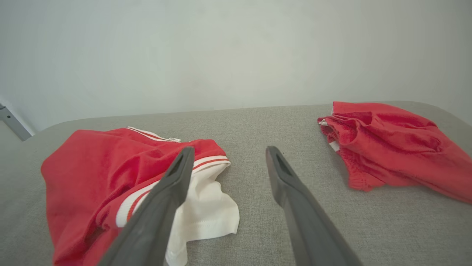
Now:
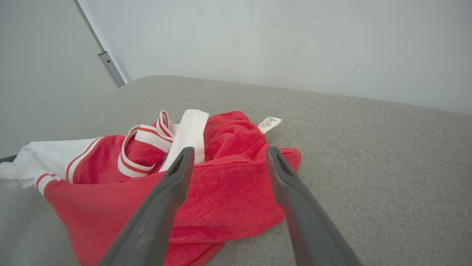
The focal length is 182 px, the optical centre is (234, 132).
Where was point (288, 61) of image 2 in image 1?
[196, 89]
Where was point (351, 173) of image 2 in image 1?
[232, 158]
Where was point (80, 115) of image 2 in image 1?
out of view
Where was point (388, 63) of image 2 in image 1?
[265, 80]
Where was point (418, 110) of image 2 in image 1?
[281, 108]
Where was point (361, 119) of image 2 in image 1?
[243, 122]
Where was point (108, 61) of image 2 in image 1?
[8, 116]
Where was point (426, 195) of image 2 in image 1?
hidden
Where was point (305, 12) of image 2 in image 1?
[197, 51]
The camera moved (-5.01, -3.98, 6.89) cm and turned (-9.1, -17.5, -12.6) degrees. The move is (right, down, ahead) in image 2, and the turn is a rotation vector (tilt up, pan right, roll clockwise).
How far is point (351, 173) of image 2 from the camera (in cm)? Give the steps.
Match in image 1: (232, 158)
Lens distortion: small
With the camera's turn undone = (232, 158) rotated by (9.1, 17.5, 12.6) degrees = (286, 135)
Parallax in x = 286 - 351 = -65 px
Pixels from centre = 286 - 234 = 52 px
Depth = (focal length × move right - pixels from centre × move ahead) / parallax = (182 × (-5.01) - 52 × 6.89) / (-65) = (-911.82 - 358.28) / (-65) = -1270.1 / (-65) = 19.5 cm
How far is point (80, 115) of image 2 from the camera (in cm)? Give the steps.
Match in image 1: out of view, so can't triangulate
Depth by eye ≈ 42.8 cm
